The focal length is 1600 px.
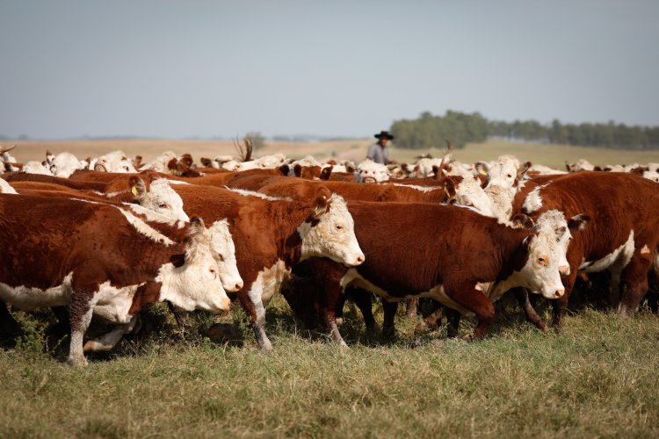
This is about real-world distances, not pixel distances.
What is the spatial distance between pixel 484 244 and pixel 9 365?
198 inches

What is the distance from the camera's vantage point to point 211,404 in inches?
453

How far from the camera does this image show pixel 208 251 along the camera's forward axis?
48.3 ft

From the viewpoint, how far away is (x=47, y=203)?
574 inches

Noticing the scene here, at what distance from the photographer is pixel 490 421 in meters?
11.1

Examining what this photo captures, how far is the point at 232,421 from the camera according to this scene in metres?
11.1

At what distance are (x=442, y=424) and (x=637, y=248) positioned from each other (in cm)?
946

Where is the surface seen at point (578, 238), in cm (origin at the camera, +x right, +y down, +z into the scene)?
(285, 22, 1823)

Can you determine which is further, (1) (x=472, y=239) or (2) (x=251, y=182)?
(2) (x=251, y=182)

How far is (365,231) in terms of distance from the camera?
54.2 ft

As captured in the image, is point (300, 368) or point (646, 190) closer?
point (300, 368)

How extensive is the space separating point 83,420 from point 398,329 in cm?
799

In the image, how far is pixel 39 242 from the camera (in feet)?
46.0

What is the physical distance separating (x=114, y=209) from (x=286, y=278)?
251cm

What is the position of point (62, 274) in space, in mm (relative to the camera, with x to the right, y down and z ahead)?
(-2344, 483, 14023)

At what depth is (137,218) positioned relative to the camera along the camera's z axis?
1483 cm

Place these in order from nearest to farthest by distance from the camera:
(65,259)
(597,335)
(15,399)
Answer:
(15,399)
(65,259)
(597,335)

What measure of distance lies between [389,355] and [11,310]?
564 cm

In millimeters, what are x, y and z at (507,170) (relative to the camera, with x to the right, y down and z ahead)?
(3201, -877, 28703)

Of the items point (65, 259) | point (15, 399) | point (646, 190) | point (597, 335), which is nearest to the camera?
point (15, 399)

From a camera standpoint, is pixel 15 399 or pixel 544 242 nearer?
pixel 15 399

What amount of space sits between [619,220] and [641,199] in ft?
2.09

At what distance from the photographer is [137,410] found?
37.1 feet
